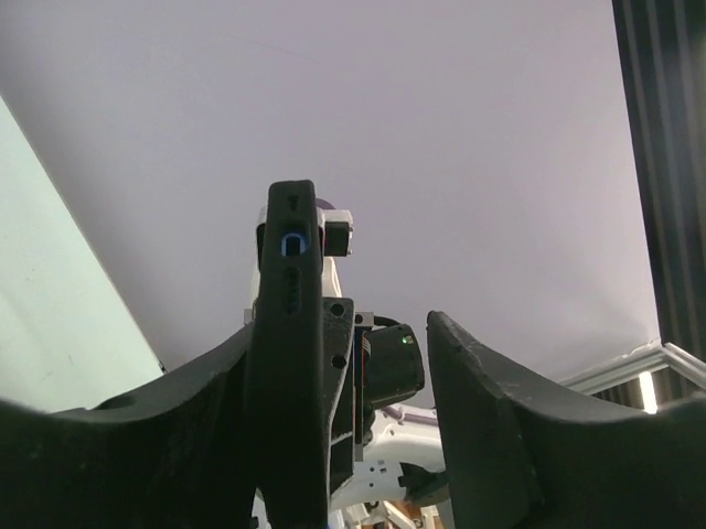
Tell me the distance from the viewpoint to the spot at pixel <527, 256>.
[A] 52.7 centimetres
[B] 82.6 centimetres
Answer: [B]
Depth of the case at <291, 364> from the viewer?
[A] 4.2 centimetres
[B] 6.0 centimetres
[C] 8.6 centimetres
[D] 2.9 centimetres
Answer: [C]
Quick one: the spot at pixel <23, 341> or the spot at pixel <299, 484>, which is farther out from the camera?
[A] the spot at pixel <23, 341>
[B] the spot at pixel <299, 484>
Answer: [A]
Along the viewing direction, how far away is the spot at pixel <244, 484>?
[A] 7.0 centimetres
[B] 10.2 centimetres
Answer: [B]
